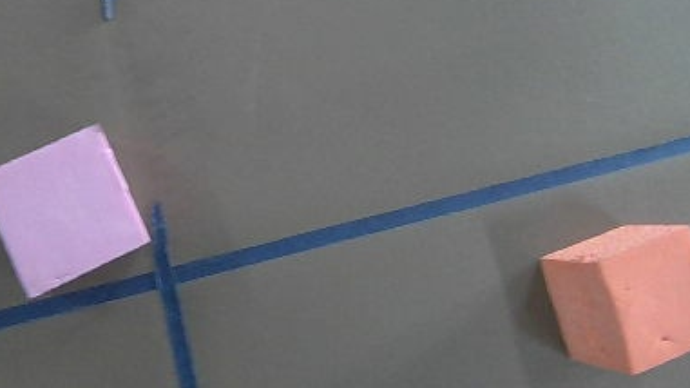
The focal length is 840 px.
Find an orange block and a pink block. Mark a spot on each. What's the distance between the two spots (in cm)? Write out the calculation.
Orange block: pixel (632, 300), depth ≈ 43.3 cm
Pink block: pixel (60, 205), depth ≈ 38.2 cm
Difference in the image plane ≈ 28.7 cm
Depth difference = 43.3 − 38.2 = 5.1 cm
Distance = √(difference in the image plane² + depth difference²) = √(28.7² + 5.1²) = 29.1 cm
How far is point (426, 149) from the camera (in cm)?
47.3
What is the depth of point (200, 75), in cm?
45.3
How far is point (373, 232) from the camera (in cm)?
46.1
